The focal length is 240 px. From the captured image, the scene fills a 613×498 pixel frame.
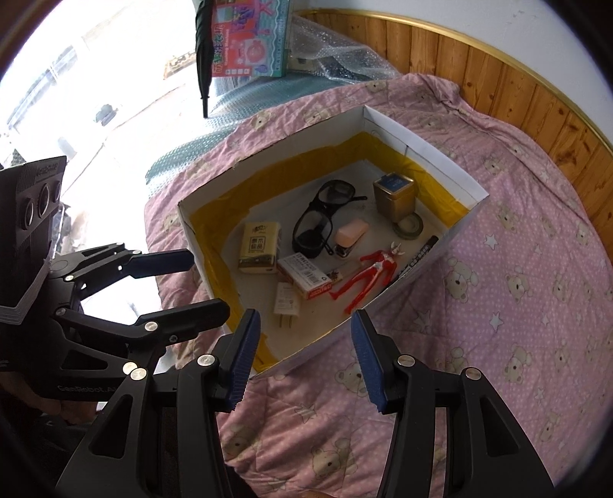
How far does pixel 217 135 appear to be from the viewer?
0.51m

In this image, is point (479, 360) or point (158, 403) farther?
point (479, 360)

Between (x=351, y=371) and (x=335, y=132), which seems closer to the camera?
(x=351, y=371)

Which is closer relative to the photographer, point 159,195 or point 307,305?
point 307,305

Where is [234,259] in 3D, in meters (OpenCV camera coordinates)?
(-0.104, 0.008, 0.346)

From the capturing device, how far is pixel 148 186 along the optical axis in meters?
0.51

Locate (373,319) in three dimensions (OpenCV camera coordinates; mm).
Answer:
(89, 84, 283)

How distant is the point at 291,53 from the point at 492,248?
2.789 feet

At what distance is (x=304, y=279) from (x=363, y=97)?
0.46m

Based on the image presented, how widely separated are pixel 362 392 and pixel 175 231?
41.2 cm

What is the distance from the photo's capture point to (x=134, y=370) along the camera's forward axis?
0.06 m

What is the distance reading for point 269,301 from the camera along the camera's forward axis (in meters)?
0.31

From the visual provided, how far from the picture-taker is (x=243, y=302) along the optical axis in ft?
1.04

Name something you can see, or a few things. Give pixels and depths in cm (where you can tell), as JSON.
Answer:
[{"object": "black umbrella", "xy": [203, 50]}, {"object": "white cardboard box", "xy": [432, 149], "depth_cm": 24.2}]

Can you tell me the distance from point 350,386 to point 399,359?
0.21m

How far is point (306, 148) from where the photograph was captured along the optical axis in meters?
0.31

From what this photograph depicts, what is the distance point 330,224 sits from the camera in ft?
1.09

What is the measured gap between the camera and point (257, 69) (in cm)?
63.9
